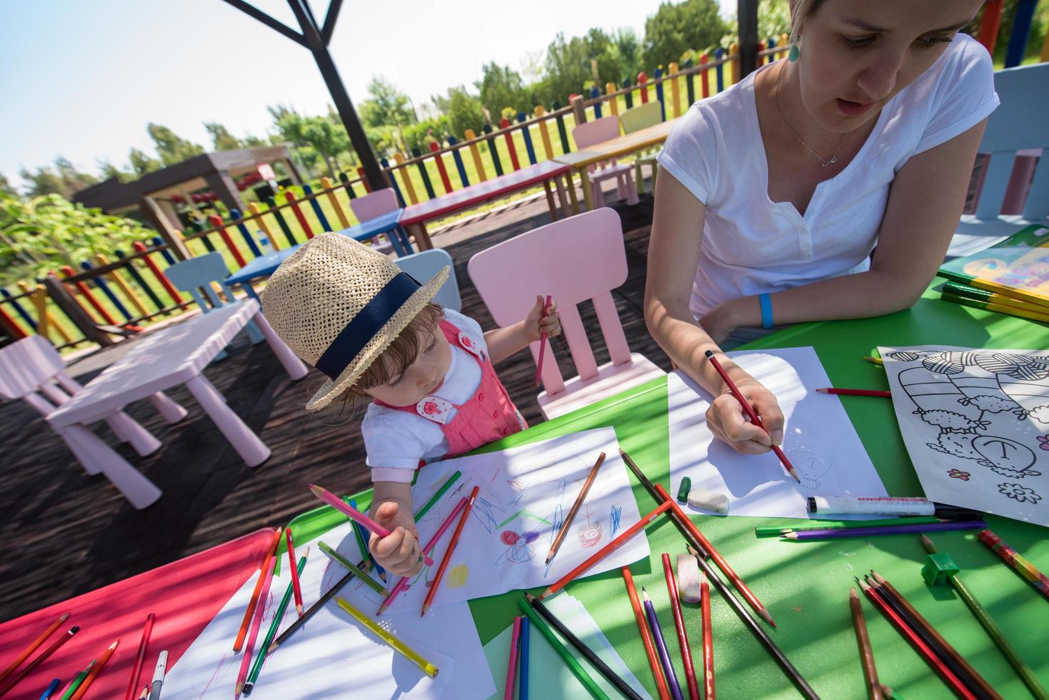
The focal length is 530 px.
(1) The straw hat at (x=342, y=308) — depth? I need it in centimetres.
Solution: 55.8
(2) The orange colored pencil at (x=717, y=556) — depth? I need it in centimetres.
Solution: 44.3
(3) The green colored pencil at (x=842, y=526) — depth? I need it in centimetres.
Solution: 44.2
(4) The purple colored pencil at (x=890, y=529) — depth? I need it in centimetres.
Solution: 42.7
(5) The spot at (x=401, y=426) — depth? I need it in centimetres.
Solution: 65.3
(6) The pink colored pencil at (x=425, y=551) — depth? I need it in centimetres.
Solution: 54.6
